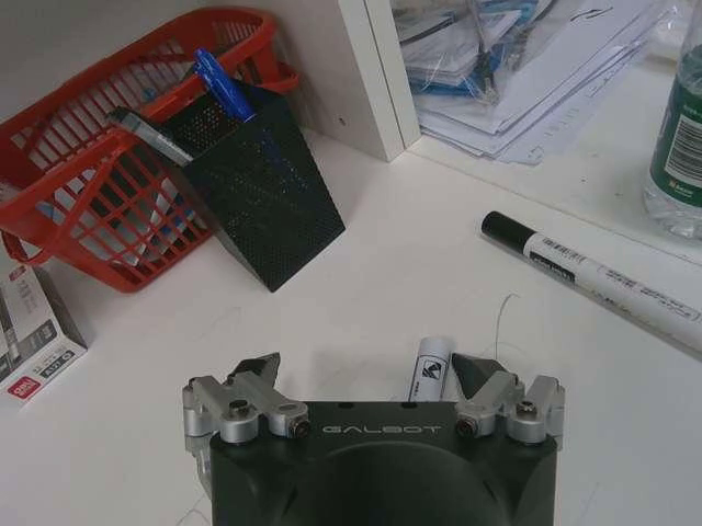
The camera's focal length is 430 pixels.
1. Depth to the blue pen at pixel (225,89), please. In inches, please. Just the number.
10.6
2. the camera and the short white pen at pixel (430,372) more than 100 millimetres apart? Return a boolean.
true
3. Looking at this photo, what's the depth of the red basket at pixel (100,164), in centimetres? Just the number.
26.2
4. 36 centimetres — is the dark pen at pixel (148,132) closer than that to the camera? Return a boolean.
true
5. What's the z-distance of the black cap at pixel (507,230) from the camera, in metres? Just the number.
0.248
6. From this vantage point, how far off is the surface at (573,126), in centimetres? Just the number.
30.3
